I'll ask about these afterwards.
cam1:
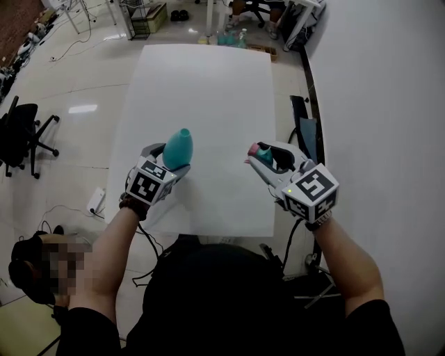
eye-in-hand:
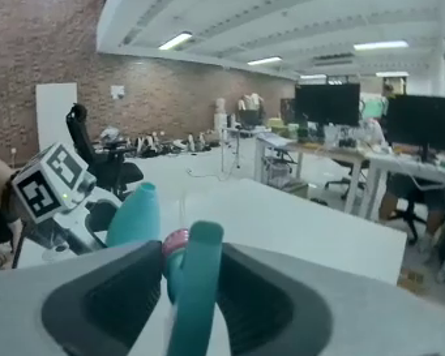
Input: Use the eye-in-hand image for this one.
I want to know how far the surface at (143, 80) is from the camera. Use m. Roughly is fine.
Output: 4.1
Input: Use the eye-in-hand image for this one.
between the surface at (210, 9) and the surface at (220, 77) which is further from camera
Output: surface at (220, 77)
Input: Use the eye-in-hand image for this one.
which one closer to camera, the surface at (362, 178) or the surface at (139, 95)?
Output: surface at (362, 178)
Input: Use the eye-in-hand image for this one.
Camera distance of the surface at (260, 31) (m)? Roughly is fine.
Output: 3.8
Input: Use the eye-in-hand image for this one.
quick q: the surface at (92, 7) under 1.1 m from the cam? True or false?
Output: False
